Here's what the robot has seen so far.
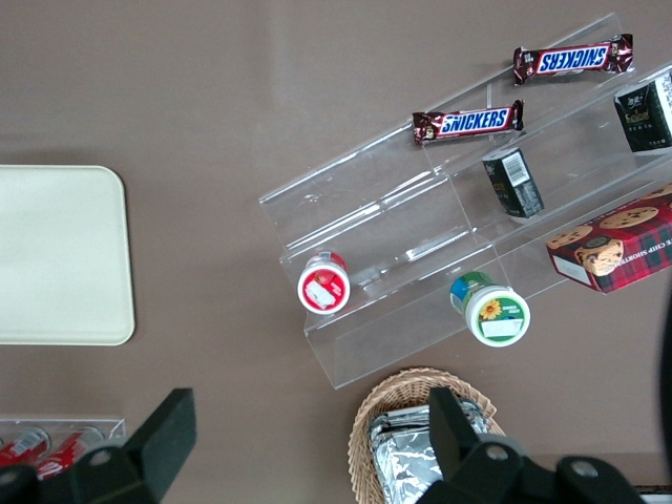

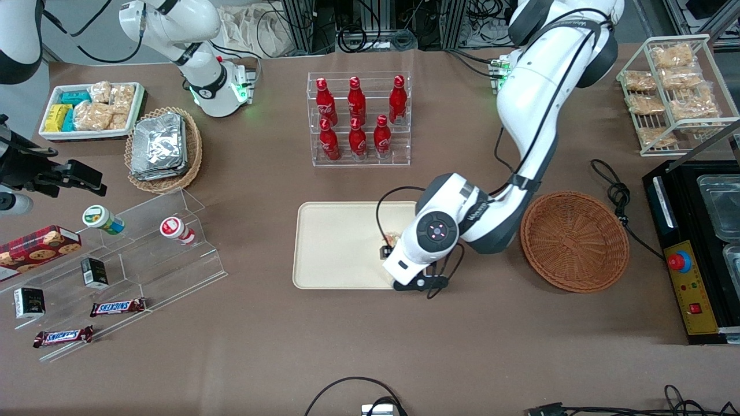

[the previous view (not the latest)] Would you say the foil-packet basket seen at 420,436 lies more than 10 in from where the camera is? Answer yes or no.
yes

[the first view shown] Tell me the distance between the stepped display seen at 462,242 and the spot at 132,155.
around 18.2 in

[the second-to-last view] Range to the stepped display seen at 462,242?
around 22.7 in

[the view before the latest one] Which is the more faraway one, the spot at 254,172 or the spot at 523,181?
the spot at 254,172

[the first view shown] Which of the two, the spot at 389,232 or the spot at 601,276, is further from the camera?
the spot at 389,232

